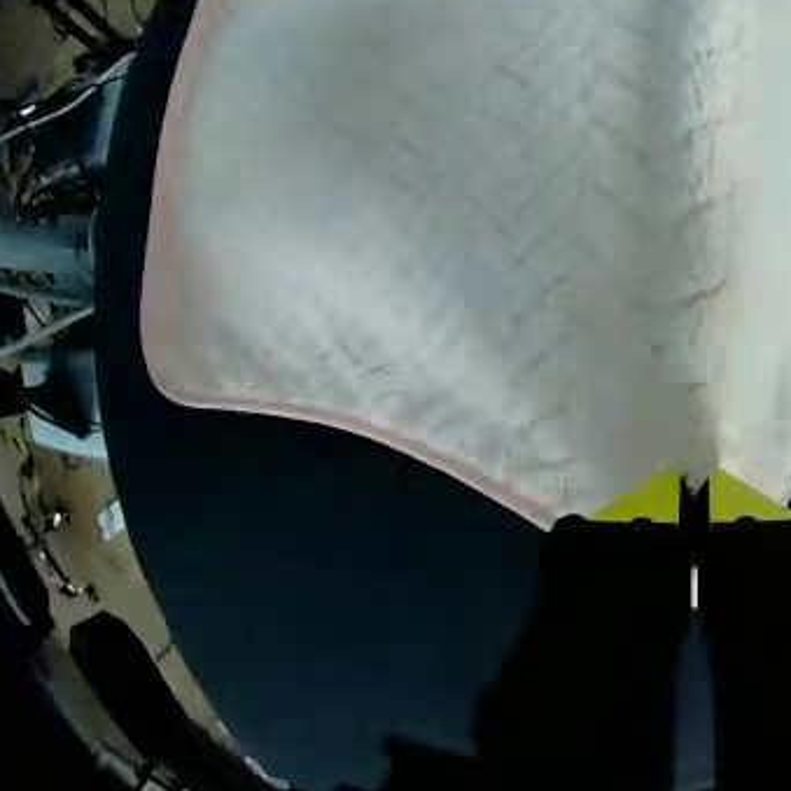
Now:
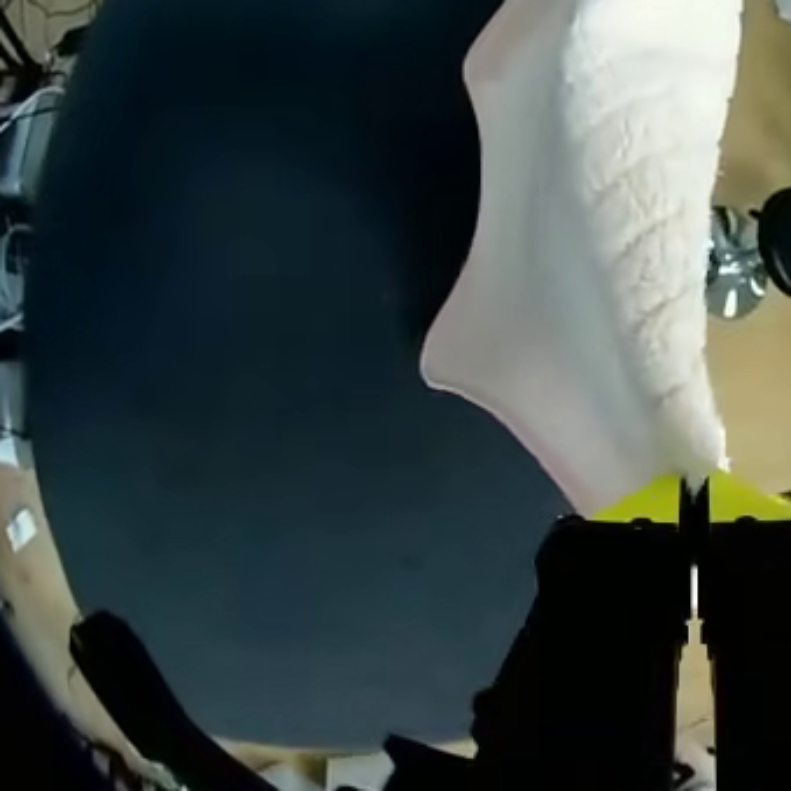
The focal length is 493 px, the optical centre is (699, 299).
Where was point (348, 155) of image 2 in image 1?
hidden
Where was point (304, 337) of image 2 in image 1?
hidden
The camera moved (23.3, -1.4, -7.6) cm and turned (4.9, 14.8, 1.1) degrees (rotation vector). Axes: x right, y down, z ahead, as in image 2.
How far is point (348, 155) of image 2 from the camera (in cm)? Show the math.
Same point in image 1: hidden, so can't triangulate
Depth by eye ≈ 36.4 cm
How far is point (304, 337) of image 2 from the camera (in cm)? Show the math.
Same point in image 1: hidden, so can't triangulate
Depth by eye ≈ 33.0 cm
